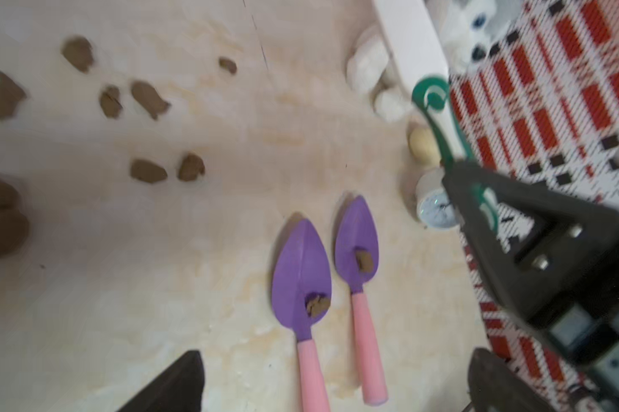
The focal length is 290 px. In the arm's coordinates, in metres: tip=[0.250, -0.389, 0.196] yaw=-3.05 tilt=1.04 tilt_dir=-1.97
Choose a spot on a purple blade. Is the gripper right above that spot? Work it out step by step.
Purple blade: pixel (357, 236)
Spot straight below the gripper: (190, 346)
Gap right in the picture ≈ 0.170 m
Gap up in the picture ≈ 0.111 m
Picture right, in the arm's axes = (cos(yaw), sin(yaw)) = (cos(-3.05), sin(-3.05)) = (-0.996, -0.091)
Picture up, in the arm's axes = (-sin(yaw), cos(yaw)) = (0.091, -0.996)
Move = gap right × picture right + gap up × picture up = 0.170 × (-0.996, -0.091) + 0.111 × (0.091, -0.996) = (-0.159, -0.126) m
New position = tip + move = (0.250, -0.389) + (-0.159, -0.126) = (0.091, -0.515) m
Length of the move = √((-0.159)² + (-0.126)²) = 0.203 m
Lined up (within 0.02 m)? 0.203 ≥ 0.02, so no
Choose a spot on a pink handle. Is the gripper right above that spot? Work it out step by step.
Pink handle: pixel (368, 358)
Spot straight below the gripper: (190, 346)
Gap right in the picture ≈ 0.166 m
Gap up in the picture ≈ -0.014 m
Picture right, in the arm's axes = (cos(yaw), sin(yaw)) = (cos(-3.05), sin(-3.05)) = (-0.996, -0.091)
Picture up, in the arm's axes = (-sin(yaw), cos(yaw)) = (0.091, -0.996)
Move = gap right × picture right + gap up × picture up = 0.166 × (-0.996, -0.091) + (-0.014) × (0.091, -0.996) = (-0.167, -0.001) m
New position = tip + move = (0.250, -0.389) + (-0.167, -0.001) = (0.083, -0.390) m
Length of the move = √((-0.167)² + (-0.001)²) = 0.167 m
Lined up (within 0.02 m)? 0.167 ≥ 0.02, so no
